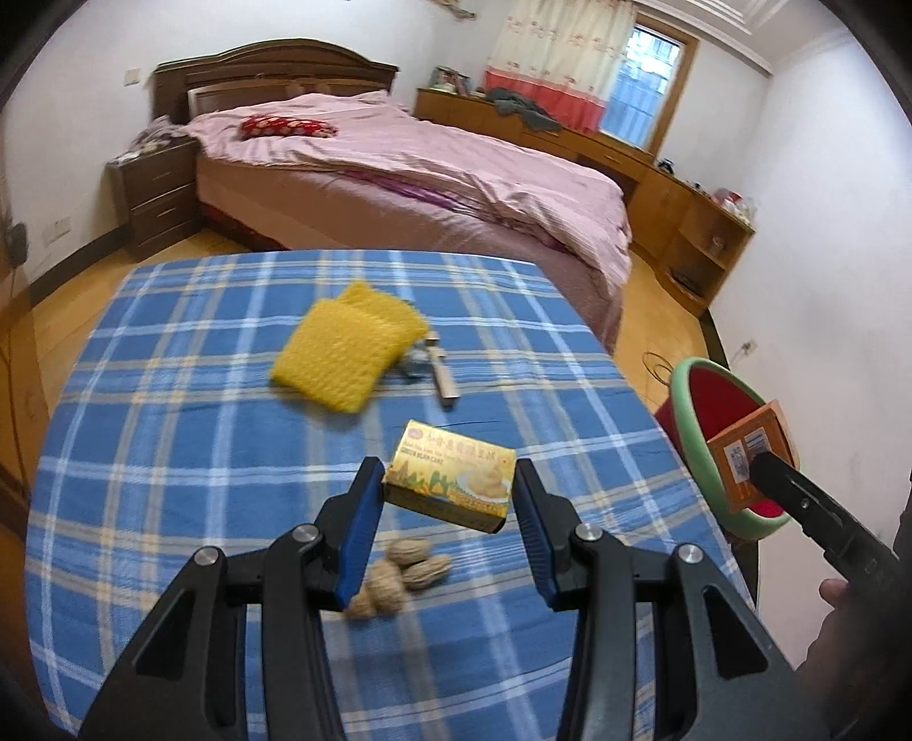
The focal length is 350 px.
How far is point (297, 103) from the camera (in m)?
1.43
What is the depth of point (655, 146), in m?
2.34
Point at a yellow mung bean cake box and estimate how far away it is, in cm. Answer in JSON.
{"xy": [451, 483], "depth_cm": 10.6}
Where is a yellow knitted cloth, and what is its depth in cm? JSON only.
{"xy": [348, 354], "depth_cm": 23.9}
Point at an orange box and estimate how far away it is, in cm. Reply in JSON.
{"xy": [735, 461], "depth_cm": 13.0}
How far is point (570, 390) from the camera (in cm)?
30.7
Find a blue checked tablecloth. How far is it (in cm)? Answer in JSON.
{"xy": [171, 434], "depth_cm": 18.4}
